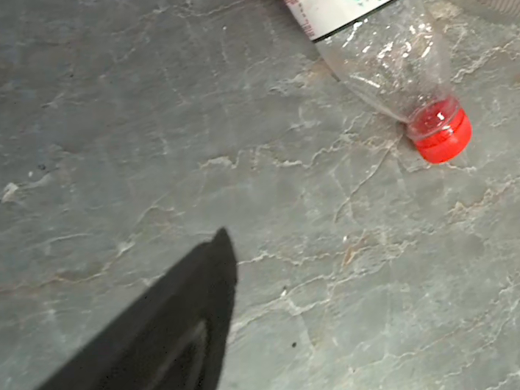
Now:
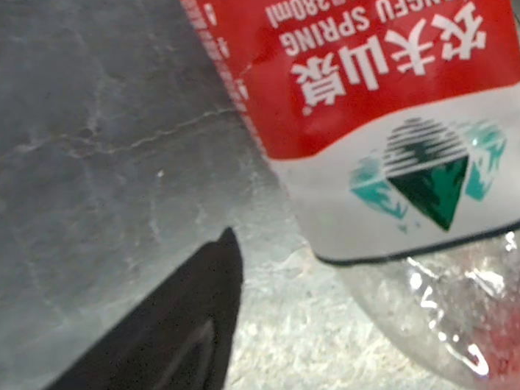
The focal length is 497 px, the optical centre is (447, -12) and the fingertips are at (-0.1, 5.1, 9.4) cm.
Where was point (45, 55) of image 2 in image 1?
out of view
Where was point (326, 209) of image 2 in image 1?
[323, 2]
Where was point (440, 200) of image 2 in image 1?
out of view
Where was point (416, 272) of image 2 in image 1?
[368, 31]
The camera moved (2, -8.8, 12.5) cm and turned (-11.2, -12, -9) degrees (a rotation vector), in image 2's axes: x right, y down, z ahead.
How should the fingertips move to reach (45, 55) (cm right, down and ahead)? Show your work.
Same point in image 1: out of view, so can't triangulate
Estimated depth ≈ 11.8 cm
Right of the camera = (x - centre x) · depth / focal length = (45 - 447) · 11.8 / 497 = -9.5 cm
Down from the camera = (y - centre y) · depth / focal length = (55 - (-12)) · 11.8 / 497 = 1.6 cm
Offset = (right, down, depth) - fingertips = (-9.5, 1.6, 11.8) - (-0.1, 5.1, 9.4) = (-9.4, -3.5, 2.4) cm
Would closing now pinch that exact spot? no
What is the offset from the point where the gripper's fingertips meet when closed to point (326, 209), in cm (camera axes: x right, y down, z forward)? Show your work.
Same point in image 1: (323, 2)
Lens distortion: small
With the camera's turn undone = (323, 2) rotated by (11.2, 12, 9) degrees = (435, -106)
Disparity in y = -106 - 209 = -315 px
Pixels from centre = -106 - (-12) = -94 px
Depth = (focal length · move down - pixels from centre · move ahead) / disparity = (497 · (-8.8) - (-94) · 12.5) / (-315) = (-4373.6 - (-1175)) / (-315) = -3198.6 / (-315) = 10.2 cm
Right of the camera ≈ -2.5 cm
Down from the camera ≈ 4.2 cm
Offset = (right, down, depth) - fingertips = (-2.5, 4.2, 10.2) - (-0.1, 5.1, 9.4) = (-2.4, -0.9, 0.8) cm
Would closing now pinch that exact spot? maybe
